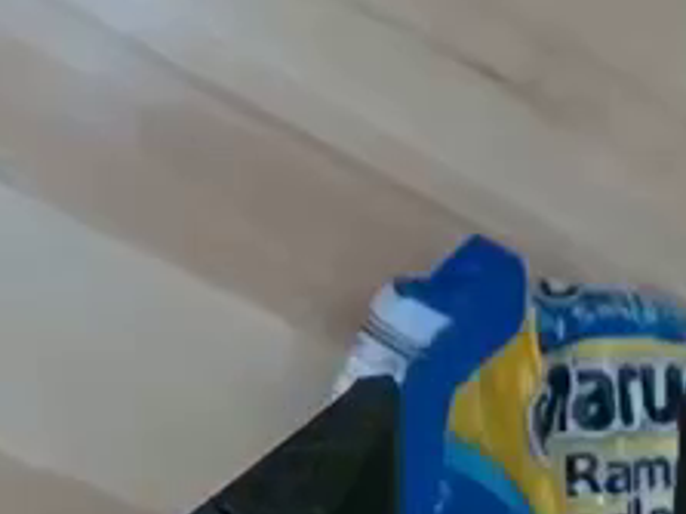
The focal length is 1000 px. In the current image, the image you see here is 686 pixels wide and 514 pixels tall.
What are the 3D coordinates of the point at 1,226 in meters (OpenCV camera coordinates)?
(-0.058, -0.005, 0.177)

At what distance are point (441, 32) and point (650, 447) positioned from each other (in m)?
0.087

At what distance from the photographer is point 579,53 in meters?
0.197

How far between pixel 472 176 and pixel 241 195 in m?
0.044

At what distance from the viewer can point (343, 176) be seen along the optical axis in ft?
0.616

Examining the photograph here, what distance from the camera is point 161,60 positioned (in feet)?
0.598

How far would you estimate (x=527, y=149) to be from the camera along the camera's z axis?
0.194 meters

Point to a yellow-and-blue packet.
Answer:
[632, 460]

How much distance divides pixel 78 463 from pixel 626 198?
0.379 ft

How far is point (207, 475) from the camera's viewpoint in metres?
0.182

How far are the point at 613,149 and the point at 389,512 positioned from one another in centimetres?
12.6

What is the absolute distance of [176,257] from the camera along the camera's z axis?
0.182 m

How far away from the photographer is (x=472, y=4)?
19.3 cm

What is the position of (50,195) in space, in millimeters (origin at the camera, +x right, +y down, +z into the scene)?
(-50, -11, 179)

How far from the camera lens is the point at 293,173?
0.186 meters
